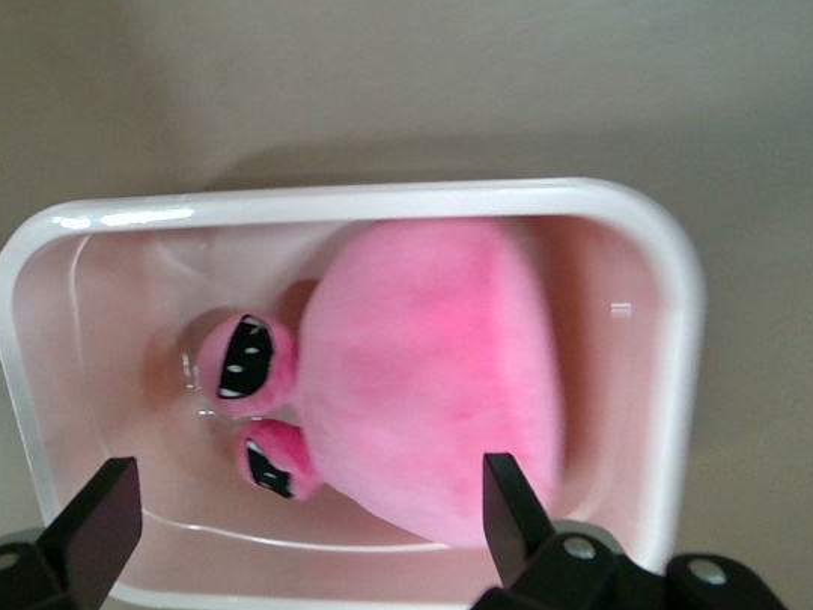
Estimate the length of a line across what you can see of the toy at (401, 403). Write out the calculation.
True size ≈ 16.6 cm
Opposite edges: (335, 258), (467, 546)
Size in pixels = √((467 − 335)² + (546 − 258)²) = 317 px
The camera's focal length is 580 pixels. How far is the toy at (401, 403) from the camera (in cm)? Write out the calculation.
Distance from the camera = focal length × true size ÷ size in pixels = 580 × 16.6 ÷ 317 = 30.4 cm
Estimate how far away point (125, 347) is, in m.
0.380
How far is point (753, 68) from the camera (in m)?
0.344
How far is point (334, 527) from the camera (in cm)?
36.3
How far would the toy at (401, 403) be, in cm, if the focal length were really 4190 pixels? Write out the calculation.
Distance from the camera = focal length × true size ÷ size in pixels = 4190 × 16.6 ÷ 317 = 219.4 cm
